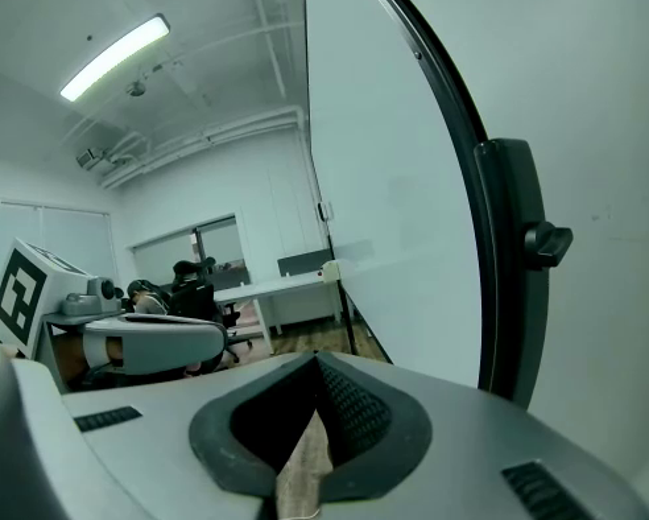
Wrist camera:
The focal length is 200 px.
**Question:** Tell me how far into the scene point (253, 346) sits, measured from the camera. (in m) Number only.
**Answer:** 2.37

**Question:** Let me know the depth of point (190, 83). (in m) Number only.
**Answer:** 1.76

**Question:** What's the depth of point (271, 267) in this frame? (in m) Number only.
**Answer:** 2.67

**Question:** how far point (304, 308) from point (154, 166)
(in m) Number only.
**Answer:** 3.11

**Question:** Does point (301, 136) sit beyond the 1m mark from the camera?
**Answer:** Yes

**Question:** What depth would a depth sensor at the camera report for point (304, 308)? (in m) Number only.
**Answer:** 2.72

